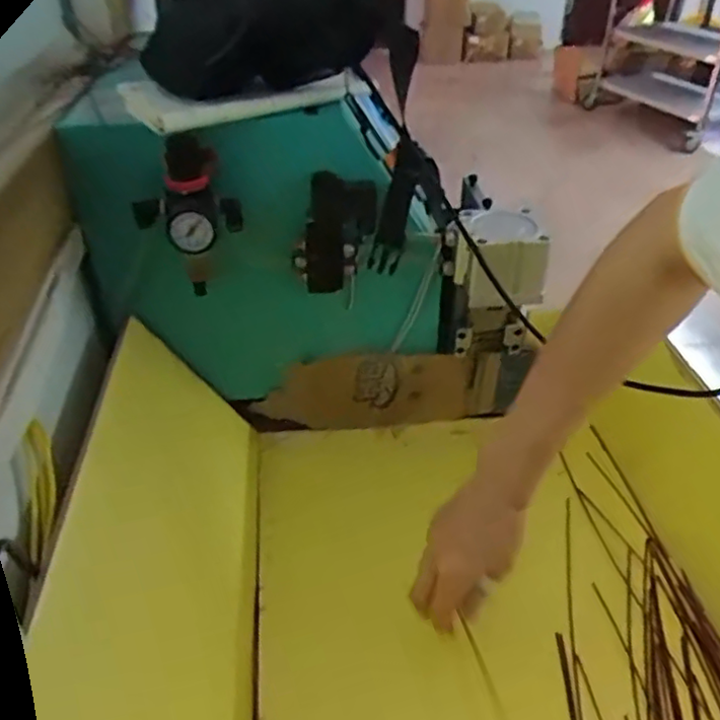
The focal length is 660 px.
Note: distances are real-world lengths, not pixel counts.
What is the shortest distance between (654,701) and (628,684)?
0.022 m

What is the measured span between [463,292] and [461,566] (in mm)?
287

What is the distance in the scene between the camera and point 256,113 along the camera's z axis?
0.554m

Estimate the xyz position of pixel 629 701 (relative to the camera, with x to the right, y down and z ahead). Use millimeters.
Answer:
(220, 279, 536)

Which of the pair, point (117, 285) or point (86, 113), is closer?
point (86, 113)

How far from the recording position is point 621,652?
567mm

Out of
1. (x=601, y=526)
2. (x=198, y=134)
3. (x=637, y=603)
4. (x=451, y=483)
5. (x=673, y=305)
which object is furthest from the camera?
(x=451, y=483)

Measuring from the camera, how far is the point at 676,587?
2.010 feet

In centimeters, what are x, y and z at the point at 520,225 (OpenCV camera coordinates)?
(15.4, -12.9, 62.8)

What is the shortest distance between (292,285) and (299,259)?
0.217 feet

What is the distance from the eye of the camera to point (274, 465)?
0.729 meters

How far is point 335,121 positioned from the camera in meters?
0.590

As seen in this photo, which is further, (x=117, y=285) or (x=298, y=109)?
(x=117, y=285)

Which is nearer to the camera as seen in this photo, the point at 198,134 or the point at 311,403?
the point at 198,134

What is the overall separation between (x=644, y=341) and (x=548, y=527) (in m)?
0.294

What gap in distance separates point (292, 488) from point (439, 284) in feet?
0.899

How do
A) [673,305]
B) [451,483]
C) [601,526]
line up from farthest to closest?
[451,483] → [601,526] → [673,305]

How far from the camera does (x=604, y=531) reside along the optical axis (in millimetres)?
676

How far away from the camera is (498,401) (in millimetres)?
777

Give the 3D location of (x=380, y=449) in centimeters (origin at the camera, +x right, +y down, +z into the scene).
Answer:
(2.4, 10.5, 76.7)

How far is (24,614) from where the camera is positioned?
42.9 centimetres

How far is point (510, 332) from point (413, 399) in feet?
0.445

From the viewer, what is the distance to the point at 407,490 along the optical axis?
2.459 ft
